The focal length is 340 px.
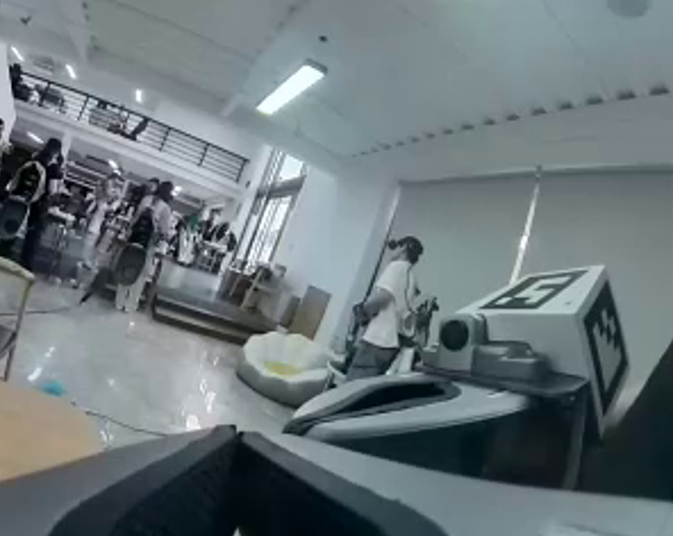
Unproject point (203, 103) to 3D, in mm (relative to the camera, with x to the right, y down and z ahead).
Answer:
(-1604, -2148, 3900)

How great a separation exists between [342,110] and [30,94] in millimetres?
5875

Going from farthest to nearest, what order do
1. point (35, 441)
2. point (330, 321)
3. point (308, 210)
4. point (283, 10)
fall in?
point (308, 210) → point (330, 321) → point (283, 10) → point (35, 441)

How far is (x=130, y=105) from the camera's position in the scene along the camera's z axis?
14.386ft

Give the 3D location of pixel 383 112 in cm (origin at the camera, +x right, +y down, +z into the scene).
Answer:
(53.6, -160.5, 349.9)

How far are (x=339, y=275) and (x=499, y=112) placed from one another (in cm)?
257.0

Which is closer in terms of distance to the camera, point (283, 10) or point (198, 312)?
point (283, 10)

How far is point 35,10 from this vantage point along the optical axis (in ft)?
7.439

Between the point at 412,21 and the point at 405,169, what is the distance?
2.021 m

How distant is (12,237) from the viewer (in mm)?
2410

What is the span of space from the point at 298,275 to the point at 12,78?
6845 millimetres

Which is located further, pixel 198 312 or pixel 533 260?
pixel 198 312

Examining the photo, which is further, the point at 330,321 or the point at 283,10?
the point at 330,321

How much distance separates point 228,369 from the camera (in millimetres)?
3105

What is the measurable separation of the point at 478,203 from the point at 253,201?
10.552 ft

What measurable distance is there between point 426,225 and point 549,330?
12.504 ft

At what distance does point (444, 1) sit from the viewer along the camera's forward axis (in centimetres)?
185.2

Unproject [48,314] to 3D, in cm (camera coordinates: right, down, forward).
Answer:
(-242.1, 42.4, 224.7)

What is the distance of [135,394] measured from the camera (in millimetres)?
1865

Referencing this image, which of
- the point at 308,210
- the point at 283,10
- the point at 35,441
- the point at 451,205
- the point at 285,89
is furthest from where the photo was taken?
the point at 308,210

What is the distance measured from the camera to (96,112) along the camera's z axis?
4417mm

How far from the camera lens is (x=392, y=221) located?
430.4 cm

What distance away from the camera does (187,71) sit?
3483mm
